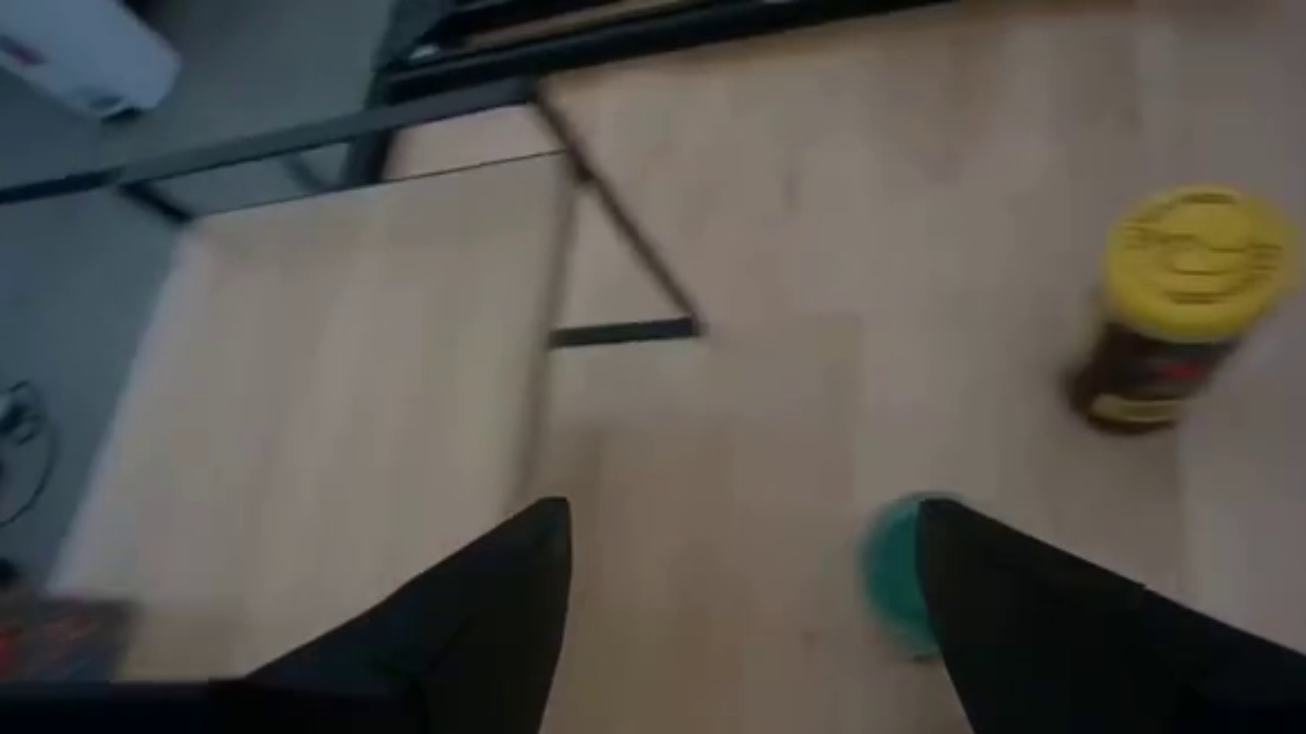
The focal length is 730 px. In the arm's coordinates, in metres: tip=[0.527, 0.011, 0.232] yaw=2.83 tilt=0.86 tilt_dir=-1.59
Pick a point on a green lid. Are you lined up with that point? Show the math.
Green lid: at (899, 576)
Going straight down, the gripper lands at: (877, 682)
Offset right in the picture ≈ 0.017 m
Offset up in the picture ≈ 0.018 m
Picture right, in the arm's axes = (cos(yaw), sin(yaw)) = (cos(2.83), sin(2.83)) = (-0.952, 0.307)
Picture up, in the arm's axes = (-sin(yaw), cos(yaw)) = (-0.307, -0.952)
Move = offset right × picture right + offset up × picture up = 0.017 × (-0.952, 0.307) + 0.018 × (-0.307, -0.952) = (-0.022, -0.012) m
Target = tip + move = (0.527, 0.011) + (-0.022, -0.012) = (0.505, -0.001) m
Length of the move = √((-0.022)² + (-0.012)²) = 0.025 m
Lined up (within 0.02 m)? 0.025 ≥ 0.02, so no
